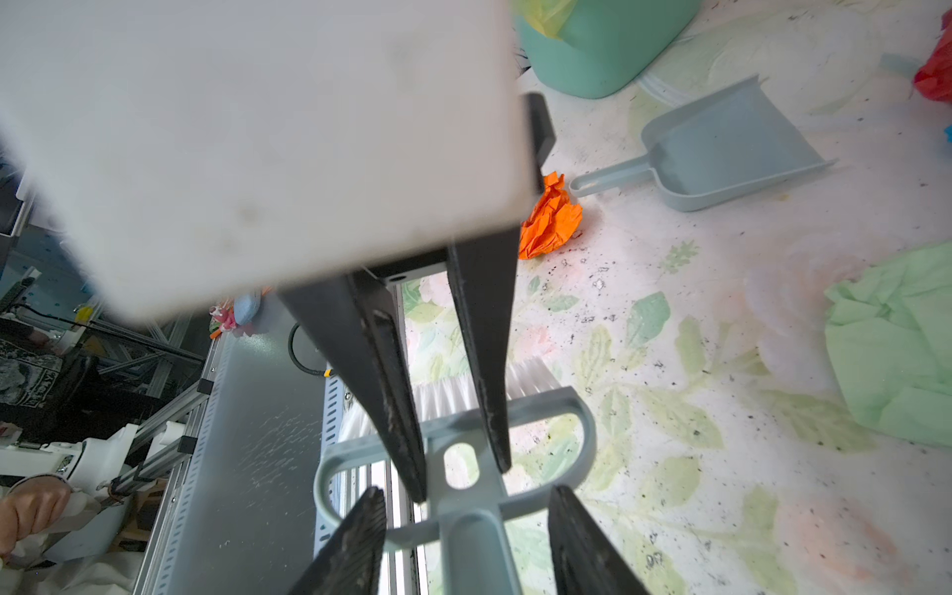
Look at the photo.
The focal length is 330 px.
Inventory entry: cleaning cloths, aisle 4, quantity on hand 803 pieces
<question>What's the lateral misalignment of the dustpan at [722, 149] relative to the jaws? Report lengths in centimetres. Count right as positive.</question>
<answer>24.6</answer>
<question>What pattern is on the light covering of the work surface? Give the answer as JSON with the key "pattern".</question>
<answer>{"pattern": "flowers and leaves"}</answer>
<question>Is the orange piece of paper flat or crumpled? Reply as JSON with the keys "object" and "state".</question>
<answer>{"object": "orange paper", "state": "crumpled"}</answer>
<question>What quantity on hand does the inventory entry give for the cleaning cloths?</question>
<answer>The entry gives 803 pieces on hand.</answer>
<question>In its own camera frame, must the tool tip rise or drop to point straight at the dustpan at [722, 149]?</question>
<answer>up</answer>
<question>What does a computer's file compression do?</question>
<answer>File compression encodes data more compactly so that it takes up less storage space.</answer>
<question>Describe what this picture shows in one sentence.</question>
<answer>Black gripper fingers are at a grey-handled brush with white bristles over a floral-patterned surface, with a dustpan, crumpled paper and a green container nearby.</answer>
